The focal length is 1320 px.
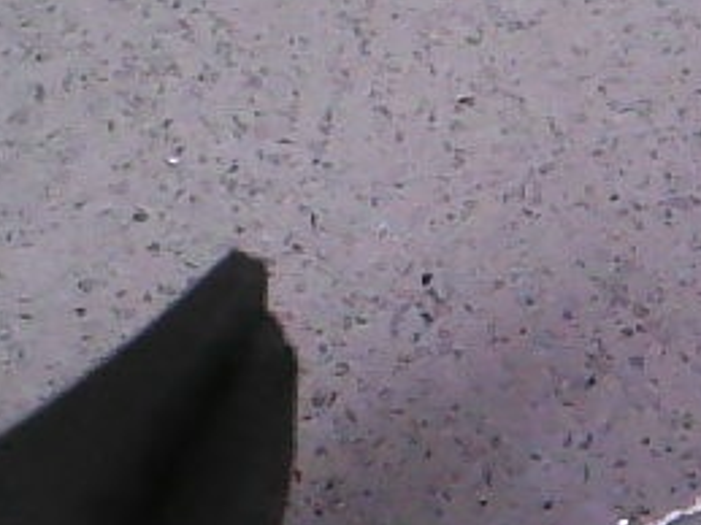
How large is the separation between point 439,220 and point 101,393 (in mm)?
193

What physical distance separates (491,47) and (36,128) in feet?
0.325

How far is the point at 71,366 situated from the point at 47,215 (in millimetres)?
32

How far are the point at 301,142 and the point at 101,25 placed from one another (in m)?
0.052

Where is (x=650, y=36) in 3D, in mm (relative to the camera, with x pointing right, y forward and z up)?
(69, 299, 52)

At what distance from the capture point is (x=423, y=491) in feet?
0.884

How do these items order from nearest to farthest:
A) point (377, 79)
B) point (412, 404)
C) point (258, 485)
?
1. point (258, 485)
2. point (412, 404)
3. point (377, 79)

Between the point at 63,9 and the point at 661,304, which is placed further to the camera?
the point at 63,9

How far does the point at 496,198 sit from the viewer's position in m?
0.288

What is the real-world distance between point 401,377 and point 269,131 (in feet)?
0.200

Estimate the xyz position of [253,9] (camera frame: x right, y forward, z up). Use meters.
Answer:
(-0.022, 0.302, 0.057)

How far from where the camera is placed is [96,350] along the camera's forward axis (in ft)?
0.915

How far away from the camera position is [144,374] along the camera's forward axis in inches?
3.93

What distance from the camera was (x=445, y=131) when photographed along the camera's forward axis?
0.292 meters

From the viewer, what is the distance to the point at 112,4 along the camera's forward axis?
302 mm

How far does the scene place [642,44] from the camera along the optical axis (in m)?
0.298

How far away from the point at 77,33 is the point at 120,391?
8.47 inches

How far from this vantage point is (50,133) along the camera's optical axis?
29.3cm

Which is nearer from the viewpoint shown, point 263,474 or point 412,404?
point 263,474

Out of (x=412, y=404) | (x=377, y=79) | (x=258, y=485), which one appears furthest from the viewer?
(x=377, y=79)

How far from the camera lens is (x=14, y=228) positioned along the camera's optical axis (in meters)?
0.287

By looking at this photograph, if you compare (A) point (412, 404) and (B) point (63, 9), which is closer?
(A) point (412, 404)

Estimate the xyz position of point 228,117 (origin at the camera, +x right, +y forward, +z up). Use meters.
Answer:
(-0.026, 0.294, 0.031)
